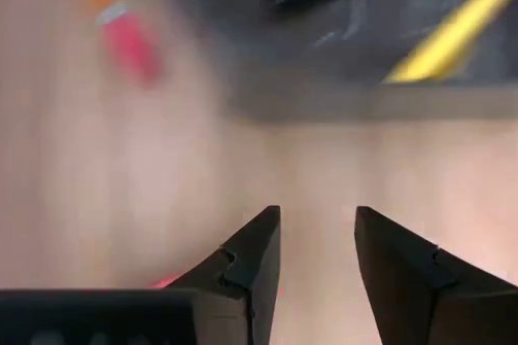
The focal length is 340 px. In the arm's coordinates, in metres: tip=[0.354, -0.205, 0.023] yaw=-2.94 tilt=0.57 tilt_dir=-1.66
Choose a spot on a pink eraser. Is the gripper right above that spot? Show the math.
Pink eraser: at (131, 46)
Going straight down, the gripper lands at: (302, 220)
Offset right in the picture: about -0.069 m
Offset up in the picture: about 0.066 m
Picture right, in the arm's axes = (cos(yaw), sin(yaw)) = (cos(-2.94), sin(-2.94)) = (-0.980, -0.200)
Picture up, in the arm's axes = (-sin(yaw), cos(yaw)) = (0.200, -0.980)
Move = offset right * picture right + offset up * picture up = -0.069 * (-0.980, -0.200) + 0.066 * (0.200, -0.980) = (0.081, -0.051) m
Goal = tip + move = (0.354, -0.205) + (0.081, -0.051) = (0.435, -0.256) m
Distance to move = sqrt(0.081^2 + (-0.051)^2) = 0.096 m
Lined up (within 0.02 m)? 0.096 >= 0.02, so no
